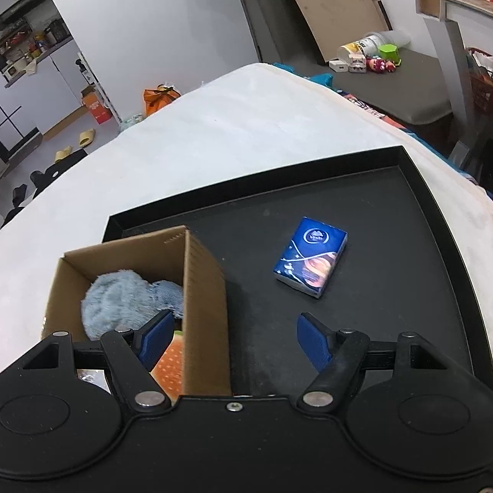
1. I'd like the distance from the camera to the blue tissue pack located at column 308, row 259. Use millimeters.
The camera is 246 millimeters from the blue tissue pack located at column 308, row 259.
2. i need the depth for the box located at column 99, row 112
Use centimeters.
About 162.0 centimeters.
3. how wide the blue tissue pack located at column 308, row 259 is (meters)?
Maybe 0.047 meters.
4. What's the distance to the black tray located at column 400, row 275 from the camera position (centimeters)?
It's roughly 23.1 centimeters from the lens.
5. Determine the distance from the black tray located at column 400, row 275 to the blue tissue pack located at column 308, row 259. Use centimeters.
I'd say 9.0 centimeters.
